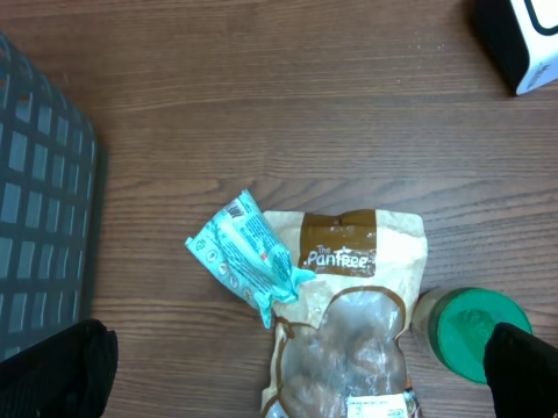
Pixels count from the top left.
Compared with the mint-green packet at pixel (x=236, y=247), which side is the snack pouch at pixel (x=340, y=376) on in the image, left or right?
Answer:
Right.
From the snack pouch at pixel (x=340, y=376), which vertical direction in the image leads to the ribbed green lid at pixel (x=471, y=309)? Say up or down.
Answer:
Up.
In the camera image, is the mint-green packet at pixel (x=236, y=247) up or down from the snack pouch at pixel (x=340, y=376)?
Answer:
Up.
